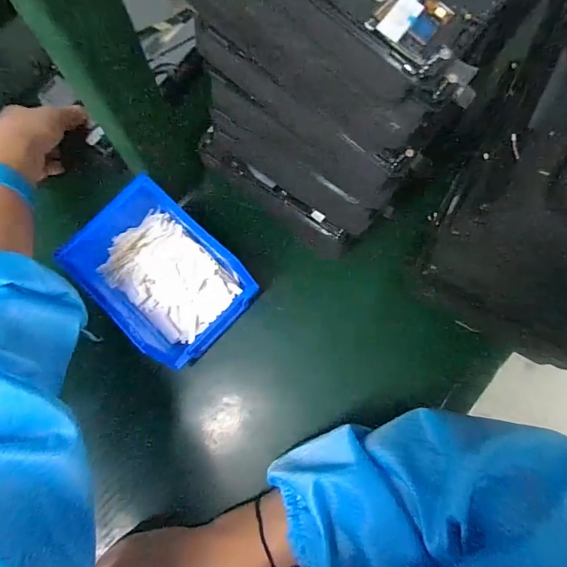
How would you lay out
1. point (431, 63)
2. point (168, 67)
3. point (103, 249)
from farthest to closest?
point (168, 67), point (103, 249), point (431, 63)

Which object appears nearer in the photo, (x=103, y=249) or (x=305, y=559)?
(x=305, y=559)

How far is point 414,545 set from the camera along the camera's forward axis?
287 millimetres

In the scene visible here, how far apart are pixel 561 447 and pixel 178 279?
326 millimetres

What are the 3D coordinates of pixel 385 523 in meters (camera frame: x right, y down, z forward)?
(0.076, 0.179, 0.296)

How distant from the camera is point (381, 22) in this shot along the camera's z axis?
0.17m

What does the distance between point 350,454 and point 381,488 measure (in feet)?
0.10

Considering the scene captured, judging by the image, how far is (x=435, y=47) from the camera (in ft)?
0.54

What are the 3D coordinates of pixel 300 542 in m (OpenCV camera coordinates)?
(0.013, 0.196, 0.301)

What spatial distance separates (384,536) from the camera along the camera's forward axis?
0.970 ft

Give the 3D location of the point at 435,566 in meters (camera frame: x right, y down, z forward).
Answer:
(0.107, 0.198, 0.277)

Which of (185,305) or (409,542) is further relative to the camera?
(185,305)

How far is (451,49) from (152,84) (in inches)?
14.14

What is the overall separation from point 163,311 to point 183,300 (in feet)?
0.07

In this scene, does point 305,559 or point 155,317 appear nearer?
point 305,559

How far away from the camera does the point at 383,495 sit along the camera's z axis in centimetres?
29.8

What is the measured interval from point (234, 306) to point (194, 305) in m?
0.04

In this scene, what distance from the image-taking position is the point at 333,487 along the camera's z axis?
30.6 centimetres

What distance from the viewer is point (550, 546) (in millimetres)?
251

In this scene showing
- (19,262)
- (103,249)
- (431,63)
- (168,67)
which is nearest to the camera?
(431,63)

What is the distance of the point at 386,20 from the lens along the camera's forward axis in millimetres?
164

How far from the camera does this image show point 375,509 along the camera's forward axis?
0.980 feet

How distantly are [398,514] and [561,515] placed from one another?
0.10 metres
